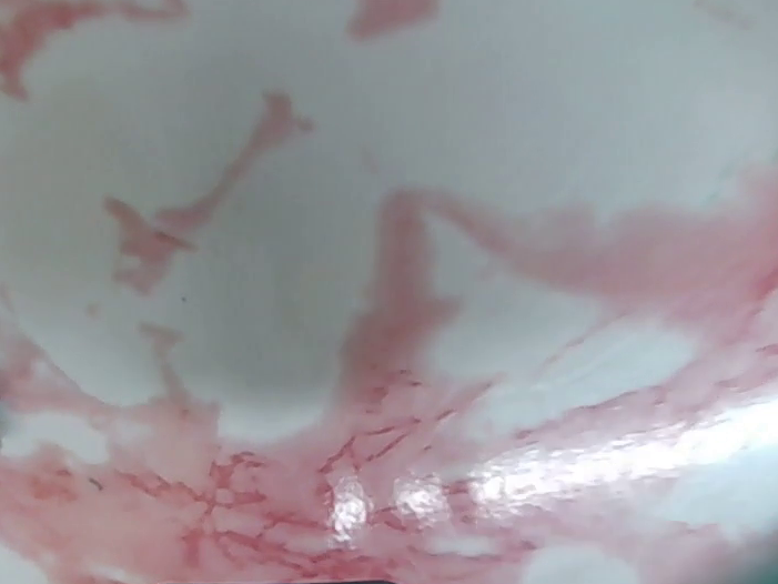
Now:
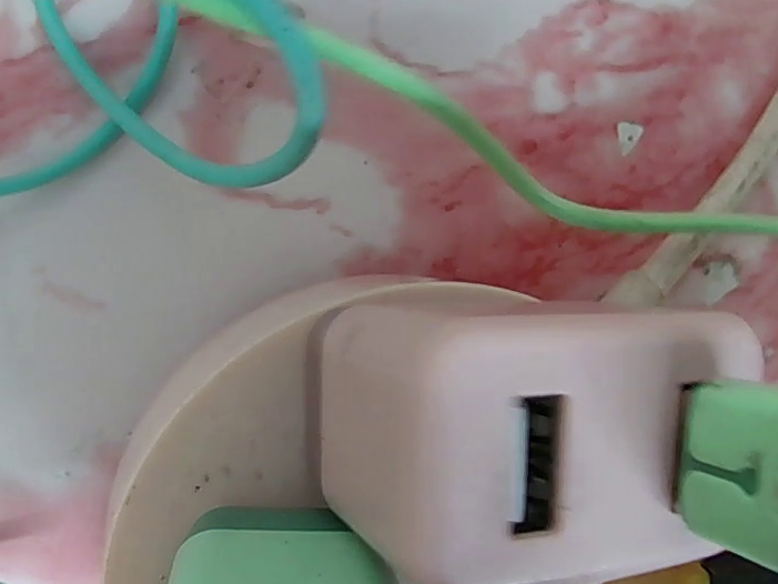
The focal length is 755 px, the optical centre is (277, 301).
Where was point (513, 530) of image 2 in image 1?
moved
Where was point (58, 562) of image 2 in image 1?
[691, 295]
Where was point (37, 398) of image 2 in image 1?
[691, 113]
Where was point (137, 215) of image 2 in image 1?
out of view
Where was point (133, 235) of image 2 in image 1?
out of view
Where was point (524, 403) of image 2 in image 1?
moved
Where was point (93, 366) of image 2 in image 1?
[745, 84]
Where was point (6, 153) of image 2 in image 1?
out of view
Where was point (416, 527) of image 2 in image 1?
moved
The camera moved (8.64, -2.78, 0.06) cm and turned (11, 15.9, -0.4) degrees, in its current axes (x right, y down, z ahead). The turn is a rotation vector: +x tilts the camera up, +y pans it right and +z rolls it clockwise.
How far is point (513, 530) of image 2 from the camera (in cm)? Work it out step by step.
Match in image 1: it moved, so can't triangulate
Depth by eye ≈ 5.7 cm
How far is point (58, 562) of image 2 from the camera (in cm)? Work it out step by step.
Match in image 1: (691, 295)
Lens distortion: too large to triangulate
Depth by eye ≈ 14.2 cm
